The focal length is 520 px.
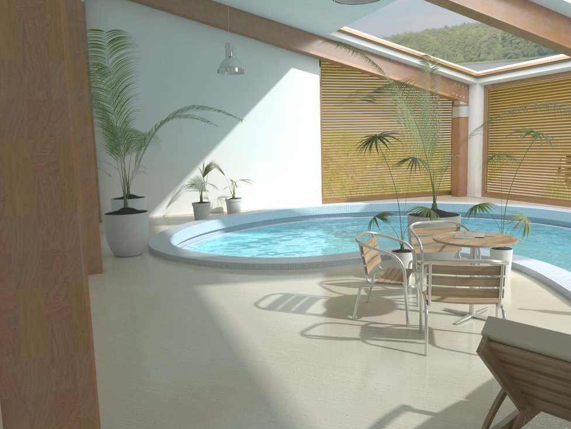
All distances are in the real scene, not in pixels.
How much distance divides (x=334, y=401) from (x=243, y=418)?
573mm

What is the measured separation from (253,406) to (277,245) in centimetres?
636

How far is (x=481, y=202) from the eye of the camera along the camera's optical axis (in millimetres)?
13058

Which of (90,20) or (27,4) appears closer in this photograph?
(27,4)

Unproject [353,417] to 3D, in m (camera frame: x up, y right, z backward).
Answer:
(-1.17, 0.40, -2.98)

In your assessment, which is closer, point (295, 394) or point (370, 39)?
point (295, 394)

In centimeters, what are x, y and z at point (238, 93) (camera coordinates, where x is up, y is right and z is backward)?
(288, -113, -1231)

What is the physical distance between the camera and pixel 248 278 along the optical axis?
6.18 metres

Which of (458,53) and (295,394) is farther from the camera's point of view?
(458,53)

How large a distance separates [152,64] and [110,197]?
3.13 metres

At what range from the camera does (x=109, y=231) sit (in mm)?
7479

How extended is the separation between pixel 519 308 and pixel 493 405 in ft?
9.33

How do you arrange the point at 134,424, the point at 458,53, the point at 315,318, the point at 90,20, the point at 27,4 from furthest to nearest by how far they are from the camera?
the point at 458,53 → the point at 90,20 → the point at 315,318 → the point at 134,424 → the point at 27,4

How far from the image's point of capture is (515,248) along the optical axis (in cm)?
864

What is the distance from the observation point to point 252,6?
11372 mm

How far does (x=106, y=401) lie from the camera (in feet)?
10.7

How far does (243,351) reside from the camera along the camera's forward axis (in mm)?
3974

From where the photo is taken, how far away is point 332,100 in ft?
44.8

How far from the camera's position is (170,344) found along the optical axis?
4.16 meters

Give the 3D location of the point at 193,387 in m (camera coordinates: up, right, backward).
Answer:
(-1.14, -0.61, -3.40)

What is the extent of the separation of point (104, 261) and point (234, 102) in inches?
241

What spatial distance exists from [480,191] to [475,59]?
670 cm

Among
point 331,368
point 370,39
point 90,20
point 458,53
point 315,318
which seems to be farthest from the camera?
point 458,53
